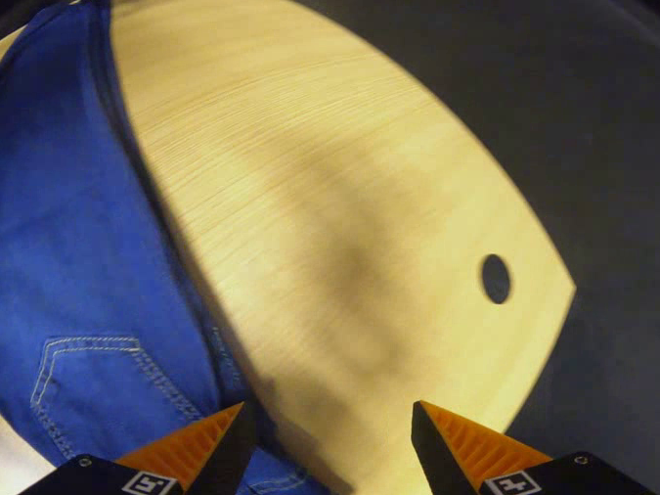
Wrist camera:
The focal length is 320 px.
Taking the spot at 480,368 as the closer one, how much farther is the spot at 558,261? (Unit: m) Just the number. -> 0.077
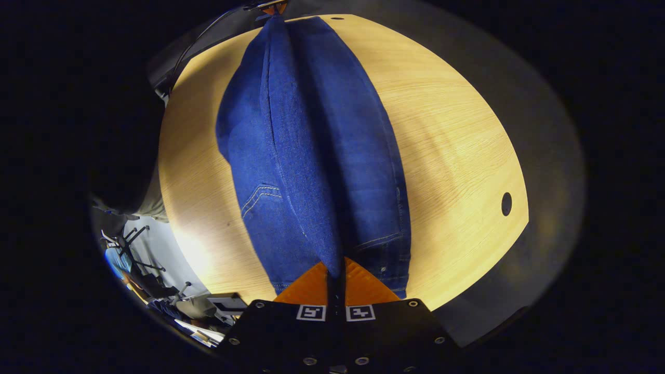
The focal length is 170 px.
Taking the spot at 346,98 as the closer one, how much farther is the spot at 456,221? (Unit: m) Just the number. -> 0.030
